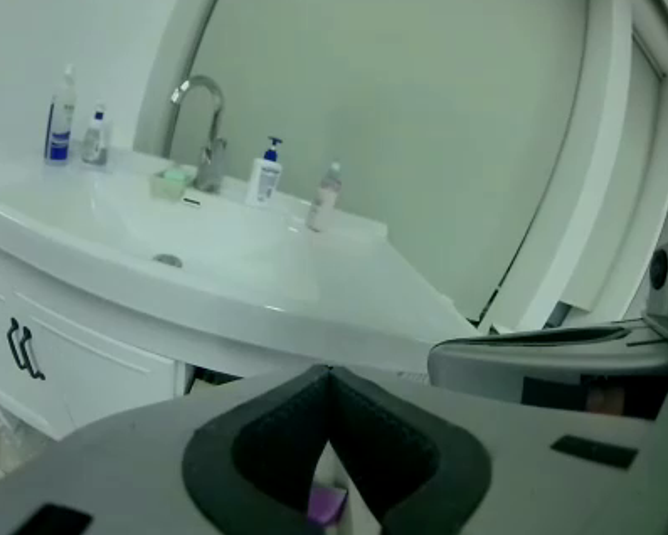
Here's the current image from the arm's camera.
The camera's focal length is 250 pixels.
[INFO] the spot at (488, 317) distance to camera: 116.3 centimetres.
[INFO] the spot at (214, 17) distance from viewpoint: 55.0 centimetres.
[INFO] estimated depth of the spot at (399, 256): 57.8 centimetres.
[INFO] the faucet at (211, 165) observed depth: 52.6 centimetres.
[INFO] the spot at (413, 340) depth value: 25.7 centimetres.
